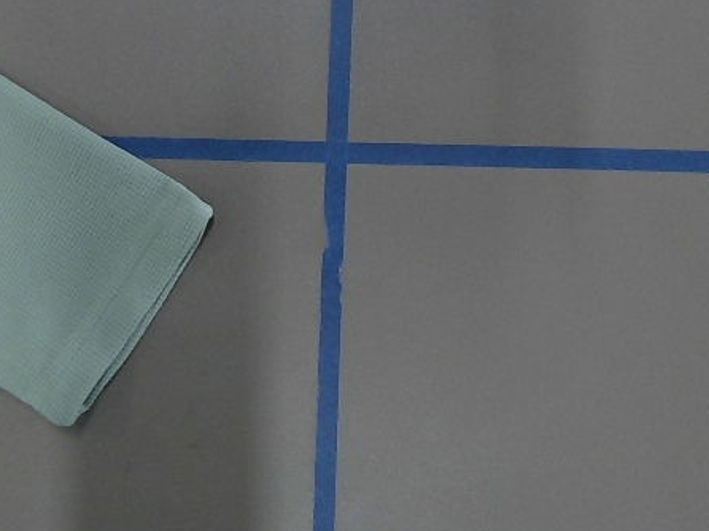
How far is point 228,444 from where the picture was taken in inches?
13.66

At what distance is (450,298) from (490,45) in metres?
0.119

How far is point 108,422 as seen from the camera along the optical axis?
1.137 feet

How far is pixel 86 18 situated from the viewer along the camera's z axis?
1.108 feet

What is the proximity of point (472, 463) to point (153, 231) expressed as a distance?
18.5 centimetres

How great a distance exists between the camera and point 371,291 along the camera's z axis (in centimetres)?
34.4

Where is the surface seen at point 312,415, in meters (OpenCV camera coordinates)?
(-0.020, 0.070, 0.347)

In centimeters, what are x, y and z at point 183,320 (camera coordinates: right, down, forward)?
(-8.0, 2.6, 34.5)

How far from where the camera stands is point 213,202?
342 millimetres

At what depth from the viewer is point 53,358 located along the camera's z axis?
1.126 ft

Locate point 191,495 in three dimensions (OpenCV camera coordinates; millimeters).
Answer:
(-77, 108, 348)

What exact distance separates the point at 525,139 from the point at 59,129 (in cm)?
21.7

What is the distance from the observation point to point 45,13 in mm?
337

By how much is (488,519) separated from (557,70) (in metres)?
0.212

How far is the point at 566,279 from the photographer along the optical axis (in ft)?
1.131

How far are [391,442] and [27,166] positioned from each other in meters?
0.214

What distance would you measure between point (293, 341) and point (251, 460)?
0.196ft

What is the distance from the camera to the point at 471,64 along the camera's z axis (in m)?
0.340
